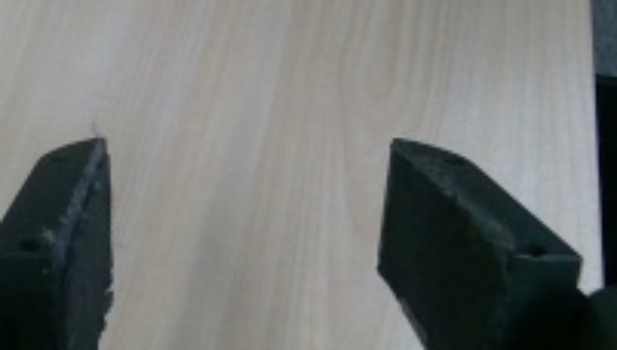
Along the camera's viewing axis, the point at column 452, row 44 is 25 centimeters out.
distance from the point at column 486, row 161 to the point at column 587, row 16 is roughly 8 centimeters
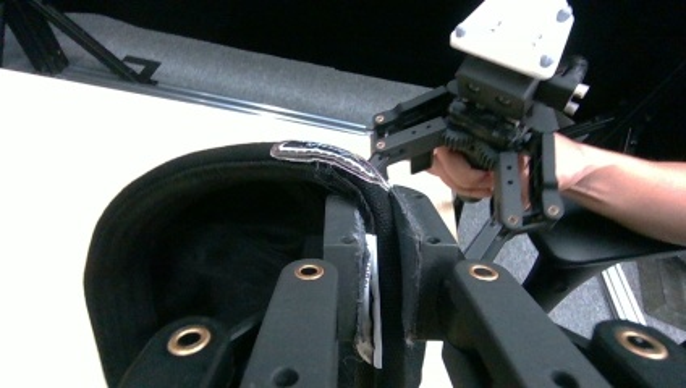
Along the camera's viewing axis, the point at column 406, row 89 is 142 centimeters out.
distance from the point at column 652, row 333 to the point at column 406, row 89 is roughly 144 centimeters
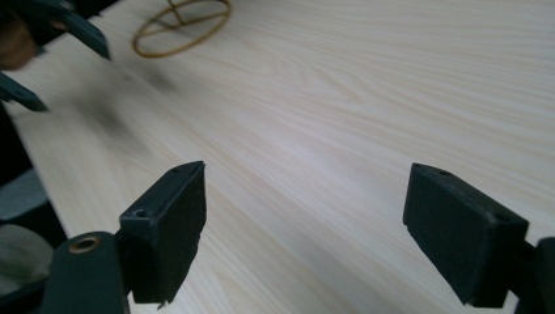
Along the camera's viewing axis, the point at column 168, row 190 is 8 centimeters out.
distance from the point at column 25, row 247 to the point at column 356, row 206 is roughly 37 centimeters
